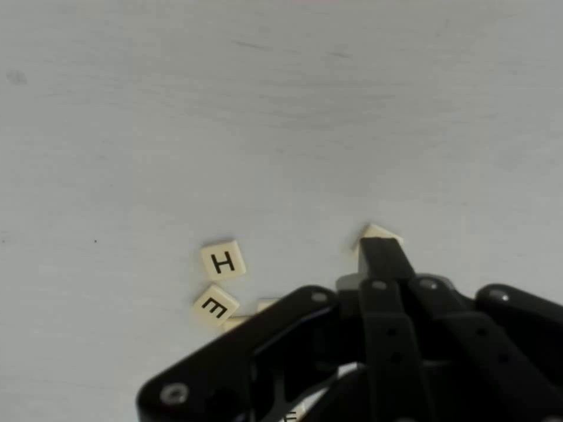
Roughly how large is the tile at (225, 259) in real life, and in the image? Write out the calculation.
Real size: about 2.0 cm
Endpoints: (204, 267), (241, 254)
Size in the image = sqrt((241 - 204)^2 + (267 - 254)^2) = 39 px
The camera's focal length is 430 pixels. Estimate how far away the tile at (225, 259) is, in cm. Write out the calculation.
Distance = focal length * real size / size in the image = 430 * 2.0 / 39 = 22.1 cm
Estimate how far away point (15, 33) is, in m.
0.172
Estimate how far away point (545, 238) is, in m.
0.208
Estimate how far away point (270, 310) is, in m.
0.114
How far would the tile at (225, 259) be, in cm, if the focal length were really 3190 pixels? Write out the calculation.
Distance = focal length * real size / size in the image = 3190 * 2.0 / 39 = 163.6 cm
